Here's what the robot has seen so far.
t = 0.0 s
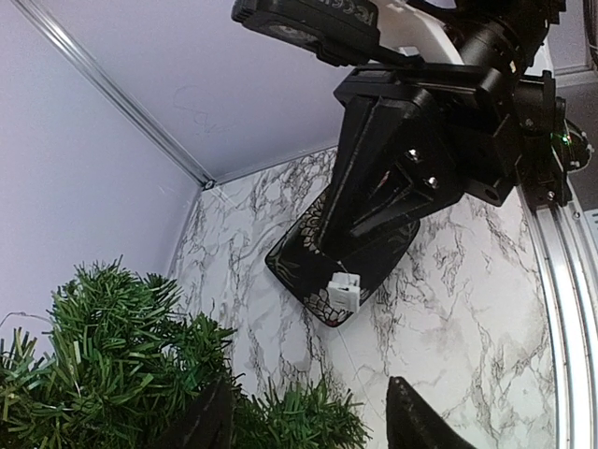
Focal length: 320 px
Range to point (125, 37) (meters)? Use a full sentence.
The estimated depth of point (125, 37) from the camera is 0.521 metres.
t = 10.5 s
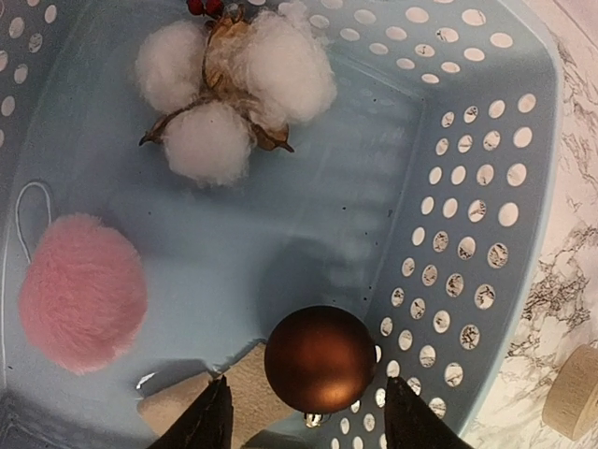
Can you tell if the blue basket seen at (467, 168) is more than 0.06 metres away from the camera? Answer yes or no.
Yes
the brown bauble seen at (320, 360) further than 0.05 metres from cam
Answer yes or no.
Yes
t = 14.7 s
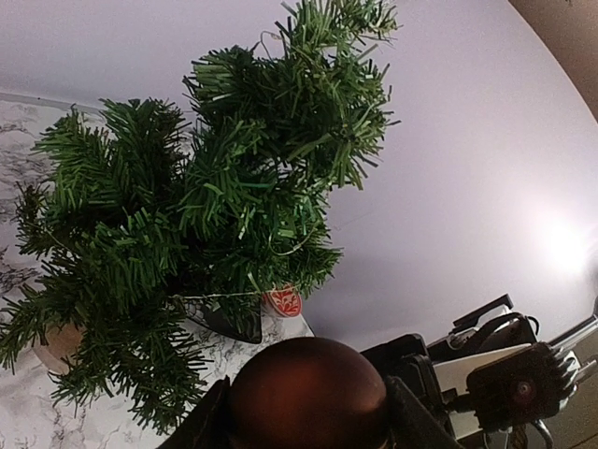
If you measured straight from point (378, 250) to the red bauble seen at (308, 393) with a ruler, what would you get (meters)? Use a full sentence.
distance from point (378, 250) to the red bauble seen at (308, 393) is roughly 0.730 metres
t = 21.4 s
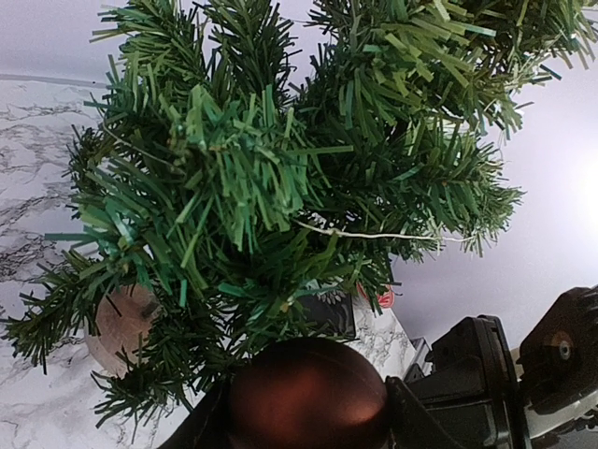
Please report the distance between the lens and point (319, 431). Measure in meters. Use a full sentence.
Seen from the camera, point (319, 431) lies at a depth of 0.061 metres.
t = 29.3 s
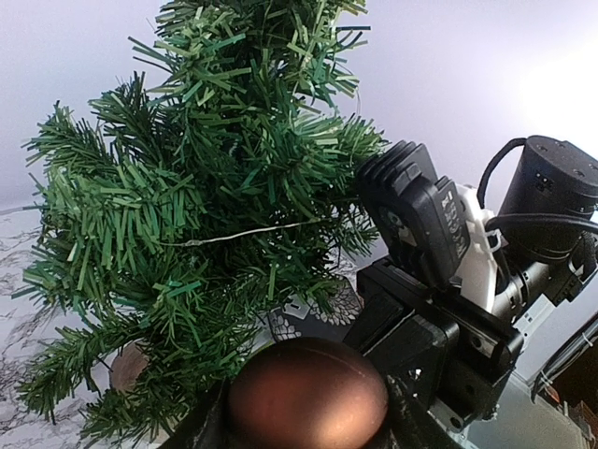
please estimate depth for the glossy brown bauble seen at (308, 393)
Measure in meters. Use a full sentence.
The camera's distance to the glossy brown bauble seen at (308, 393) comes out to 0.067 metres.
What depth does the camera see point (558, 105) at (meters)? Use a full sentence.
From the look of it, point (558, 105) is 0.491 metres from the camera.
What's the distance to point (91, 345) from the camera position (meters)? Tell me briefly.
The distance between the lens and point (91, 345) is 0.159 metres.
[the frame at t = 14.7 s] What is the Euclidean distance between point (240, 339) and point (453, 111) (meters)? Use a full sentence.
The actual distance between point (240, 339) and point (453, 111) is close to 0.697 metres.
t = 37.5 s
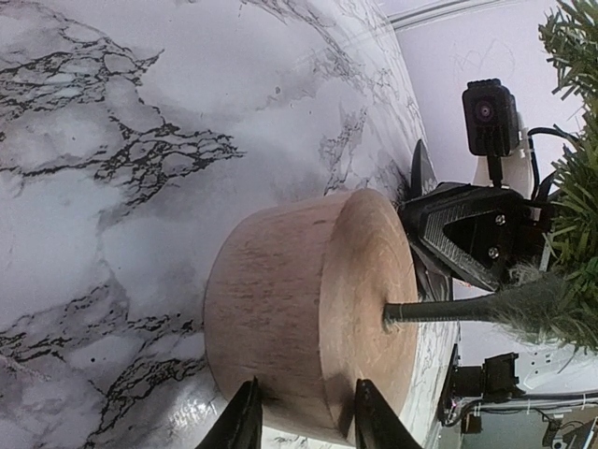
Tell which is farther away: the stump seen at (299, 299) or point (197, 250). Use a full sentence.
Given the stump seen at (299, 299) and point (197, 250), the farther one from the lens is point (197, 250).
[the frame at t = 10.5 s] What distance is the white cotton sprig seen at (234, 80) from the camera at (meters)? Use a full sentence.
Measured from the camera, the white cotton sprig seen at (234, 80) is 0.108 metres away.
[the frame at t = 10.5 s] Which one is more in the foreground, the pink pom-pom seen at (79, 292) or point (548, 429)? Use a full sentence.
The nearer to the camera, of the pink pom-pom seen at (79, 292) and point (548, 429), is the pink pom-pom seen at (79, 292).
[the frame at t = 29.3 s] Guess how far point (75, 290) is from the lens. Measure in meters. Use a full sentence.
The estimated depth of point (75, 290) from the camera is 0.088 metres.
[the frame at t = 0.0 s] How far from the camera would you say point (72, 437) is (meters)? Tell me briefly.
Point (72, 437) appears at a camera distance of 0.091 metres.
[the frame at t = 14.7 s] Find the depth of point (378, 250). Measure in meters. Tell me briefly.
The camera sees point (378, 250) at a depth of 0.778 metres.
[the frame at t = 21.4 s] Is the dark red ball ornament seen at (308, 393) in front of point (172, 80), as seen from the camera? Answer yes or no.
Yes
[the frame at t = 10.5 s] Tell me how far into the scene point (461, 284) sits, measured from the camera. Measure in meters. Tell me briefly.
The camera is separated from point (461, 284) by 0.108 metres.
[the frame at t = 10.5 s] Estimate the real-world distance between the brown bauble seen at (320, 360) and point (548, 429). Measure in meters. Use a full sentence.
The distance from the brown bauble seen at (320, 360) to point (548, 429) is 0.399 metres.
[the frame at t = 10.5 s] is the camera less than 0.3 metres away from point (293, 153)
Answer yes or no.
Yes
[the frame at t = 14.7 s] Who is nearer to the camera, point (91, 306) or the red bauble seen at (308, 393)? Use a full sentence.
Comparing point (91, 306) with the red bauble seen at (308, 393), the nearer to the camera is the red bauble seen at (308, 393).
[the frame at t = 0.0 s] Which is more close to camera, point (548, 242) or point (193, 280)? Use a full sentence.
Comparing point (548, 242) with point (193, 280), the nearer to the camera is point (548, 242).
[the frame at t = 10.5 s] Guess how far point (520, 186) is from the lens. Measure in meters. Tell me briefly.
The camera is separated from point (520, 186) by 0.093 metres.
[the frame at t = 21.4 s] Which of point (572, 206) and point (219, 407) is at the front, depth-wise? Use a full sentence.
Of point (219, 407) and point (572, 206), the one nearer the lens is point (219, 407).
